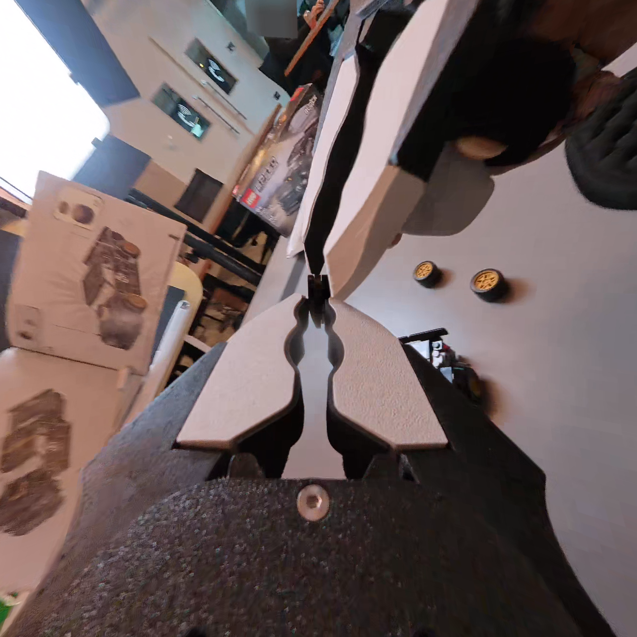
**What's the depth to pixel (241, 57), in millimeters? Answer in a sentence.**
The camera sees pixel (241, 57) at a depth of 4815 millimeters.

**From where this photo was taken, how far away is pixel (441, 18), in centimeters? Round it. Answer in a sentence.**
Relative to the camera, pixel (441, 18) sits at a depth of 7 centimeters.

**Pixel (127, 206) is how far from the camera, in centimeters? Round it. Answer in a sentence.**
Looking through the camera, pixel (127, 206) is about 27 centimeters away.

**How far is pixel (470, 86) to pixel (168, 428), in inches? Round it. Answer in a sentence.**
The 3D distance between pixel (470, 86) and pixel (168, 428) comes to 5 inches.

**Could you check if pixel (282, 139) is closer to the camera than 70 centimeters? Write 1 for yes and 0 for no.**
1

